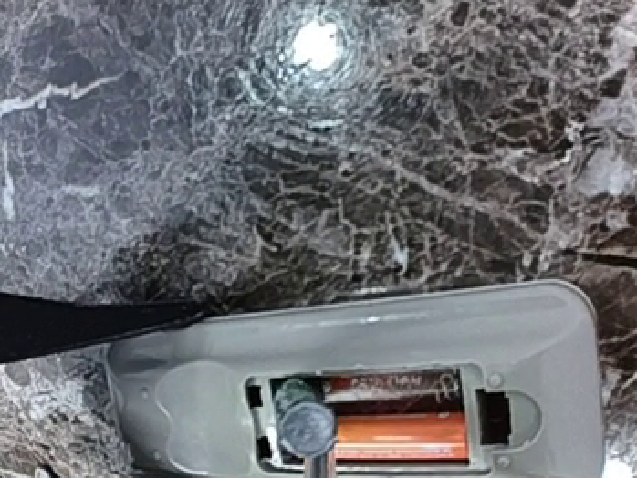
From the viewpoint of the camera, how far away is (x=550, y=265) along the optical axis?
0.131 metres

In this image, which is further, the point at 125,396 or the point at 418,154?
the point at 125,396

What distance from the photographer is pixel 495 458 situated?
119mm

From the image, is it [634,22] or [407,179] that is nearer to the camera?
[634,22]

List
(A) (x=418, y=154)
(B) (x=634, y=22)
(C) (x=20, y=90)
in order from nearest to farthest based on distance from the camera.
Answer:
(B) (x=634, y=22) < (A) (x=418, y=154) < (C) (x=20, y=90)

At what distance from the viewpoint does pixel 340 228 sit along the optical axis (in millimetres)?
152

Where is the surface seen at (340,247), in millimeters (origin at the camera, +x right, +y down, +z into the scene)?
(5, 2, 153)

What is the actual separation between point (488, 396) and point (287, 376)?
0.151 feet

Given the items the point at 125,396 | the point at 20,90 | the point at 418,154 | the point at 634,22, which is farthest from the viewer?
the point at 20,90

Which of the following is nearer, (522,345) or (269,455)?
(522,345)

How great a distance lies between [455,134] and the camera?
0.137 metres

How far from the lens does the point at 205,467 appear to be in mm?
150

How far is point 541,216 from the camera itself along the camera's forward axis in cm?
13.0

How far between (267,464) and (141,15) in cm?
13.0

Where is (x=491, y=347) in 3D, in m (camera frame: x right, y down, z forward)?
(0.034, 0.021, 0.119)

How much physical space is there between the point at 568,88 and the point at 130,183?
0.405ft

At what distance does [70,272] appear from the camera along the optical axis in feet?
0.649

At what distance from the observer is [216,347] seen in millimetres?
149

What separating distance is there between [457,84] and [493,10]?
0.019 m

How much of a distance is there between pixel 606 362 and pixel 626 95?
0.058 m

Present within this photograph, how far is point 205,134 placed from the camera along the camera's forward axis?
0.166m

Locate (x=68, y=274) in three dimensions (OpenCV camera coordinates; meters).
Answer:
(-0.084, 0.011, 0.199)

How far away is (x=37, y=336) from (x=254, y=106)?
0.078 meters
